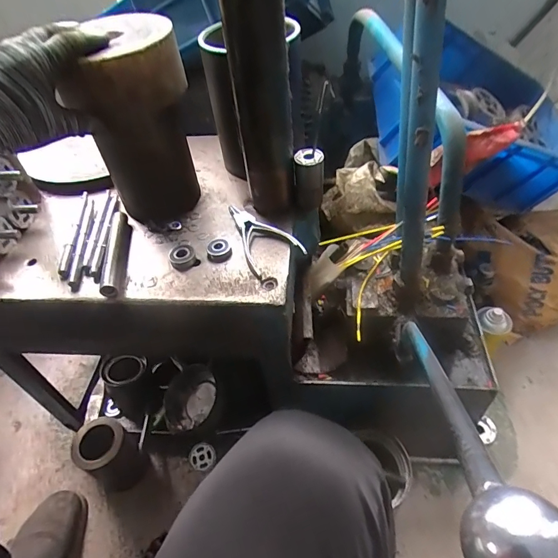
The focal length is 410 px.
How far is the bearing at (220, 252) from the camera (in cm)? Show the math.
Edge pixels: (206, 251), (232, 251)
Actual span parallel to the image plane ≈ 3.3 cm
Apparent span = 232 − 206 = 26 px
Depth = focal length × actual span / apparent span = 410 × 3.3 / 26 = 52.0 cm
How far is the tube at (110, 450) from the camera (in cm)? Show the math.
Edge pixels: (81, 427), (137, 483)
Actual span parallel to the image plane ≈ 14.2 cm
Apparent span = √((137 − 81)² + (483 − 427)²) = 79 px
Depth = focal length × actual span / apparent span = 410 × 14.2 / 79 = 73.7 cm
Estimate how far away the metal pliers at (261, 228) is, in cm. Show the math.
Edge pixels: (229, 206), (307, 255)
Actual span parallel to the image plane ≈ 12.1 cm
Apparent span = √((307 − 229)² + (255 − 206)²) = 92 px
Depth = focal length × actual span / apparent span = 410 × 12.1 / 92 = 53.9 cm
